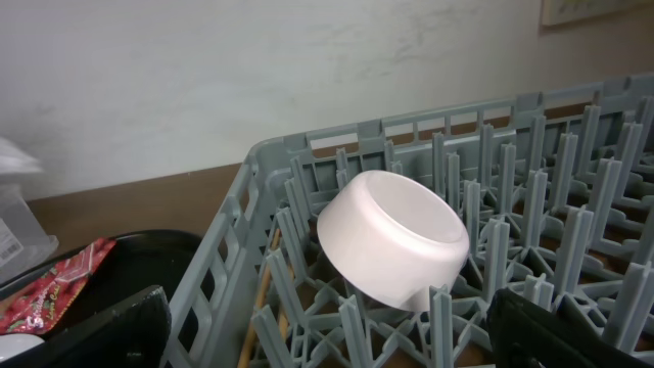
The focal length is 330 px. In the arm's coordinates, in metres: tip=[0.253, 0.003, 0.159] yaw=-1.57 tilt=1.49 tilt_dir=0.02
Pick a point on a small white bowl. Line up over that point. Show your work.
Small white bowl: pixel (393, 237)
Where the gripper would land: below the image
Error right in the image ≈ 0.032 m
Error up in the image ≈ 0.104 m
Image right, in the arm's axes = (cos(yaw), sin(yaw)) = (cos(-1.57), sin(-1.57)) = (0.001, -1.000)
Image up, in the arm's axes = (-sin(yaw), cos(yaw)) = (1.000, 0.001)
Move = error right · image right + error up · image up = 0.032 · (0.001, -1.000) + 0.104 · (1.000, 0.001) = (0.104, -0.032) m
Goal = tip + move = (0.253, 0.003) + (0.104, -0.032) = (0.357, -0.029) m
Distance to move = √(0.104² + (-0.032)²) = 0.109 m
Lined up before moving (within 0.02 m)? 0.109 ≥ 0.02, so no
